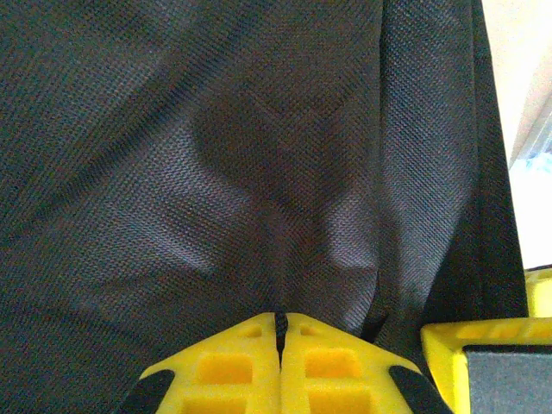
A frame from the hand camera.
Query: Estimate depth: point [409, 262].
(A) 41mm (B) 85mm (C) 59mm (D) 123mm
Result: D
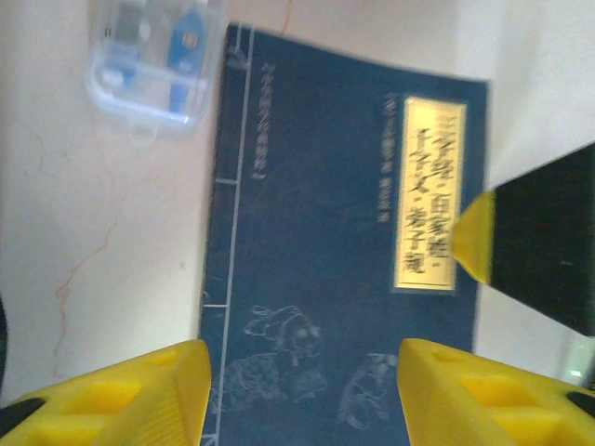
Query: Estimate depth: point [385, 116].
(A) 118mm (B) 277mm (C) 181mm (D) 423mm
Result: C
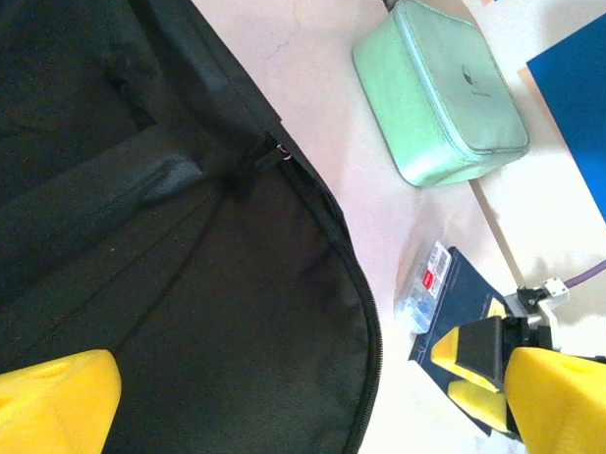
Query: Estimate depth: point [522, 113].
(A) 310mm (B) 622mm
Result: B
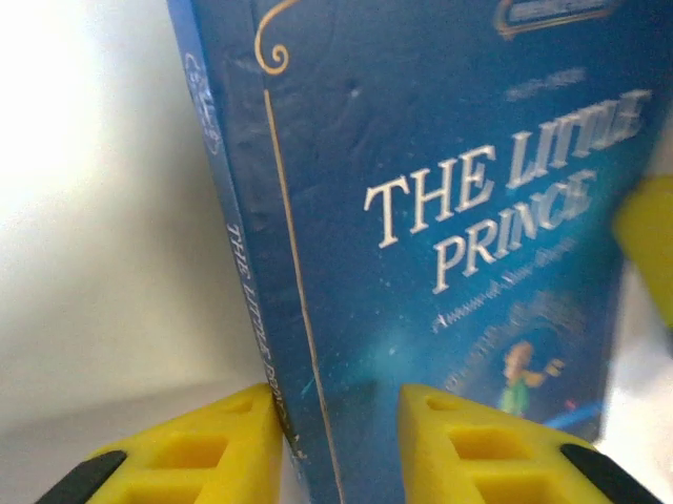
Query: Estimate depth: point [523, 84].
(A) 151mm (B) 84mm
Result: B
